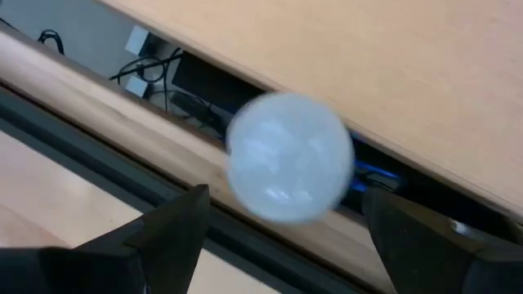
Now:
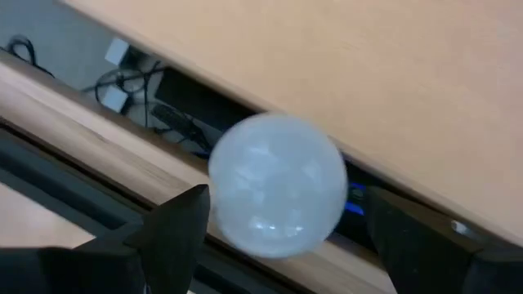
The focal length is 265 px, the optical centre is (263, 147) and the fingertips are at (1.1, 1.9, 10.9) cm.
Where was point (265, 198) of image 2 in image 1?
[275, 169]
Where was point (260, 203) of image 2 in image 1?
[270, 174]
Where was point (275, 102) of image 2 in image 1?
[285, 83]
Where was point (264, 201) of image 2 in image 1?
[273, 172]
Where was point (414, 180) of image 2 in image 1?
[419, 155]
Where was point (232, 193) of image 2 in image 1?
[247, 164]
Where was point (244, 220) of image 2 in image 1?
[256, 190]
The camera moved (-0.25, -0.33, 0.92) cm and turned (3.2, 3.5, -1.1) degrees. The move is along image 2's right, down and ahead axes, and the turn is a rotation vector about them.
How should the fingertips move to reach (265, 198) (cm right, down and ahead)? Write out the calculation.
In image 1: (275, 169)
Lens distortion: small, but there's too little parallax to triangulate reliably
Estimated depth ≈ 10.4 cm
Right of the camera = (x − centre x) × depth / focal length = (265 − 263) × 10.4 / 265 = 0.1 cm
Down from the camera = (y − centre y) × depth / focal length = (198 − 147) × 10.4 / 265 = 2.0 cm
From the fingertips = (right, down, depth) − fingertips = (0.1, 2.0, 10.4) − (1.1, 1.9, 10.9) = (-1.0, 0.1, -0.5) cm
Between the fingers? yes
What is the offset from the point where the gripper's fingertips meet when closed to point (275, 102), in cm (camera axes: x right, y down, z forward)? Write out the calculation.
In image 1: (285, 83)
Lens distortion: small
Corrected for the turn = (285, 83) rotated by (-3.2, -3.5, 1.1) degrees = (270, 99)
Disparity in x = 270 − 275 = -5 px, too small to triangulate
Estimated depth ≈ 11.5 cm
Right of the camera = (x − centre x) × depth / focal length = (275 − 263) × 11.5 / 265 = 0.5 cm
Down from the camera = (y − centre y) × depth / focal length = (102 − 147) × 11.5 / 265 = -2.0 cm
From the fingertips = (right, down, depth) − fingertips = (0.5, -2.0, 11.5) − (1.1, 1.9, 10.9) = (-0.6, -3.9, 0.6) cm
Between the fingers? no
